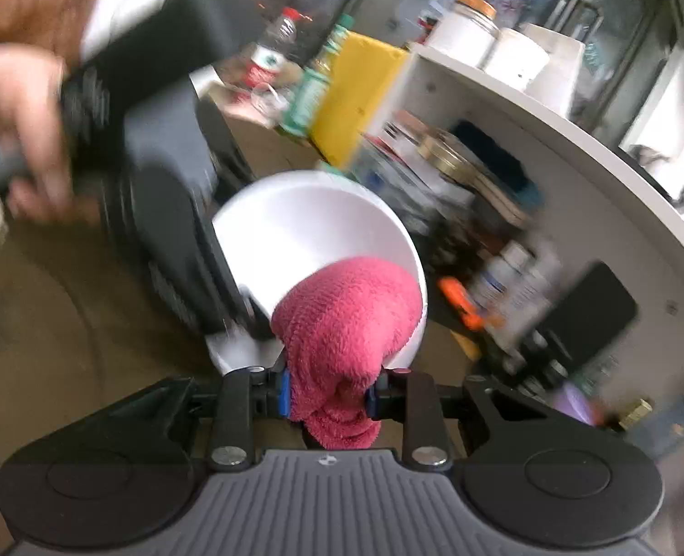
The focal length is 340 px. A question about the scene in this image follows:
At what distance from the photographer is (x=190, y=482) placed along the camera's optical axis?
45 millimetres

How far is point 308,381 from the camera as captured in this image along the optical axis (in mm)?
103

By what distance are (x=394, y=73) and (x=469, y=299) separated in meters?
0.328

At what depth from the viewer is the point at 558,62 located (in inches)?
13.14

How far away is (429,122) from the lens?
484 mm

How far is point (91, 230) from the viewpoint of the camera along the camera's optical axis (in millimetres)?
202

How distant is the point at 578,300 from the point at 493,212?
0.617ft

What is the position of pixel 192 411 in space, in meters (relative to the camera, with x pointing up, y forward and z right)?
(-0.037, 0.083, -0.041)

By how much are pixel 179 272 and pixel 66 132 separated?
0.281 feet

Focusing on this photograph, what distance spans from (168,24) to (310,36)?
104.2cm

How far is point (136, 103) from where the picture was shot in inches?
3.48

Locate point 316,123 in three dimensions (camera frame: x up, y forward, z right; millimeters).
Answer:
(274, 560, -43)

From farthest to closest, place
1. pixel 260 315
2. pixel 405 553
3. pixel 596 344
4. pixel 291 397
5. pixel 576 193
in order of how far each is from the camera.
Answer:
pixel 576 193
pixel 596 344
pixel 260 315
pixel 291 397
pixel 405 553

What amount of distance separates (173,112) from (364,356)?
0.133 metres

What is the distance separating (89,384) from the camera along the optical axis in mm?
135

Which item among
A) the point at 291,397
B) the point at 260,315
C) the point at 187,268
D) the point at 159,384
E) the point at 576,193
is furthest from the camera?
the point at 576,193

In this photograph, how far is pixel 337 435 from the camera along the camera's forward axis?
4.28 inches

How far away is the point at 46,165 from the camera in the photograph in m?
0.103

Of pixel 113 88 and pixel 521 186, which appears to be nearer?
pixel 113 88

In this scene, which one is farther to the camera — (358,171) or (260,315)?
(358,171)

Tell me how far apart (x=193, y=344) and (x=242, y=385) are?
0.123 m

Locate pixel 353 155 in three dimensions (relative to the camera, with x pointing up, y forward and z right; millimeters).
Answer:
(182, 484, 18)
